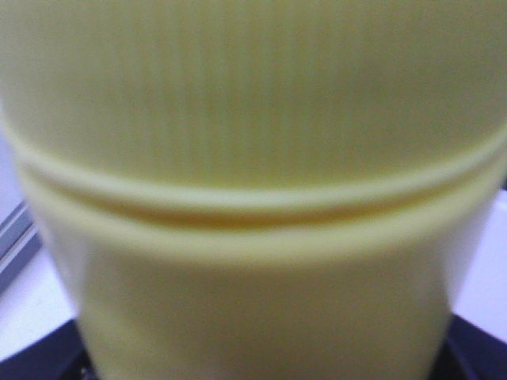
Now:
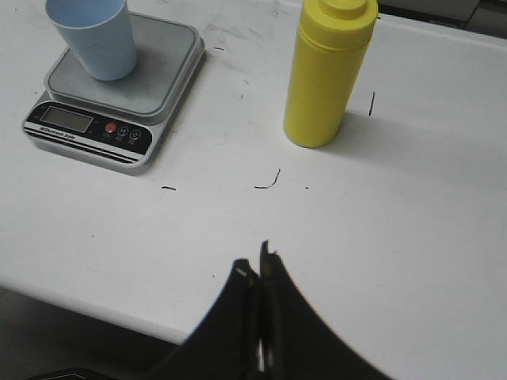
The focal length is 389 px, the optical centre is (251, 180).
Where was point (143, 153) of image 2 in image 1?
out of view
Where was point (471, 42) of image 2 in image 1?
out of view
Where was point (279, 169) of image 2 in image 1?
out of view
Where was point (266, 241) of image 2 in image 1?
out of view
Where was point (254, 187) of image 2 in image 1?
out of view
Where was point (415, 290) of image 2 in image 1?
out of view
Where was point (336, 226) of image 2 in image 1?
out of view
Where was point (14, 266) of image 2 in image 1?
out of view
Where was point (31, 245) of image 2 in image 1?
out of view
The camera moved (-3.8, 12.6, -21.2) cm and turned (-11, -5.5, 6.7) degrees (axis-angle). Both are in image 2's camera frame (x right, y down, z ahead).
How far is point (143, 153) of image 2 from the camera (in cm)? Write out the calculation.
Match in image 1: out of view, so can't triangulate
Depth by eye ≈ 41.2 cm
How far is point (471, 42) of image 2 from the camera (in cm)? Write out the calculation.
Match in image 1: out of view, so can't triangulate
Depth by eye ≈ 53.2 cm
